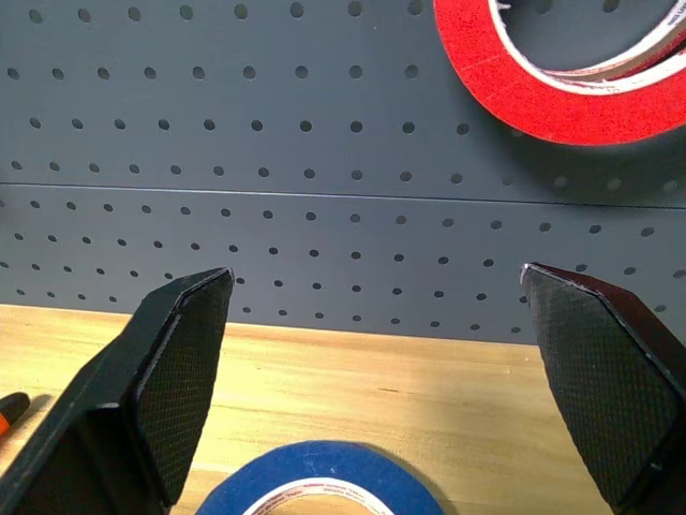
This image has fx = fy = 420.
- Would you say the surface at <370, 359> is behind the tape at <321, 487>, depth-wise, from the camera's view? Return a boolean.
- True
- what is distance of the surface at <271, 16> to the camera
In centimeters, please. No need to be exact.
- 19 cm.
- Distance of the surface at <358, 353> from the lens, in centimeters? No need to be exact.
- 26 cm.
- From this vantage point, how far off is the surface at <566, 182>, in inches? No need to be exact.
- 8 in.
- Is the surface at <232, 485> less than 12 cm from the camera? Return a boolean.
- False
